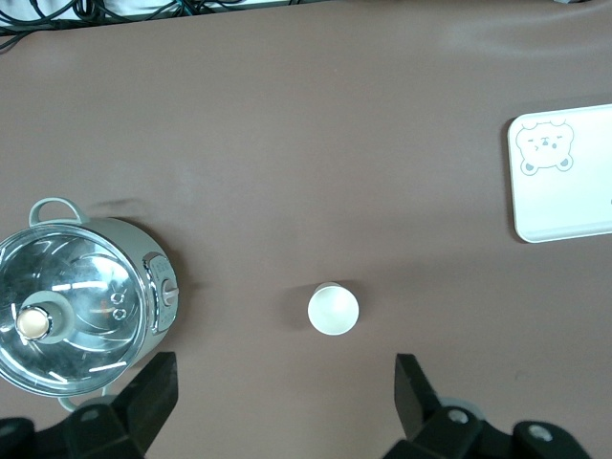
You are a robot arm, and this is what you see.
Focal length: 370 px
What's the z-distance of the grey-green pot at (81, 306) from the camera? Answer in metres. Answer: It's about 0.565 metres away.
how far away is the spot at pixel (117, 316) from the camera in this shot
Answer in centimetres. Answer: Close to 55.6 centimetres.
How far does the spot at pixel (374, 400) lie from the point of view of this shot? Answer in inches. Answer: Roughly 26.1 inches.
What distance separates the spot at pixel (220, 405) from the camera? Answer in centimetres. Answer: That's 65.9 centimetres.
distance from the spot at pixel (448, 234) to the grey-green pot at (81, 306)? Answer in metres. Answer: They're about 0.608 metres apart.
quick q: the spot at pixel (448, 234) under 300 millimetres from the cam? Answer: no
